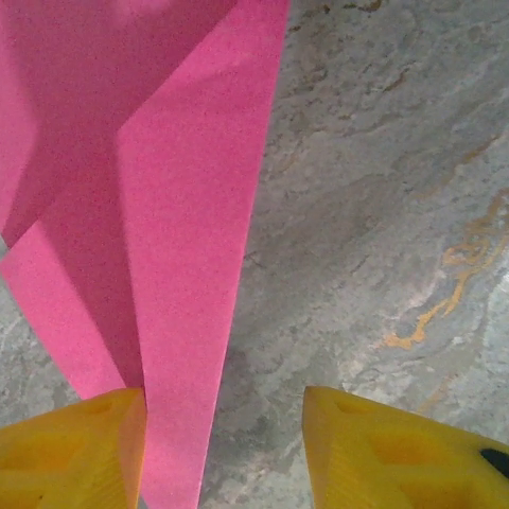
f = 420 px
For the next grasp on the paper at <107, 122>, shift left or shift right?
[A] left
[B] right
A
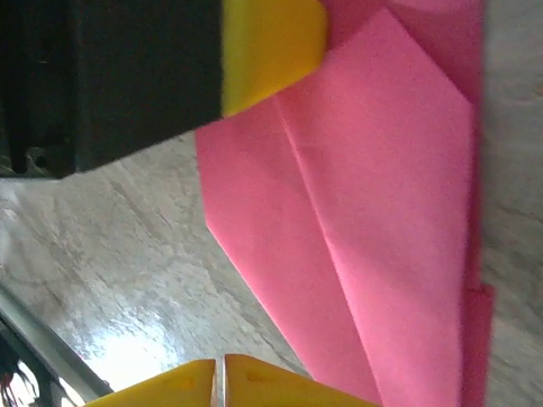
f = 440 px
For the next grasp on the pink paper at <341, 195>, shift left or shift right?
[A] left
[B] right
B
